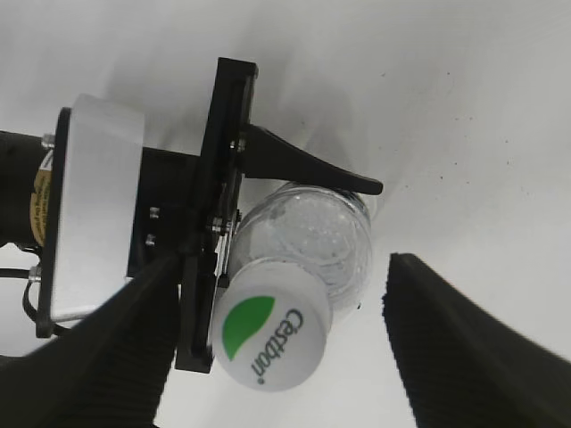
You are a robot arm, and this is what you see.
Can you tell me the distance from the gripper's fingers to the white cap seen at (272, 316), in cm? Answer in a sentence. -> Measured at the fingertips, my distance to the white cap seen at (272, 316) is 0.9 centimetres.
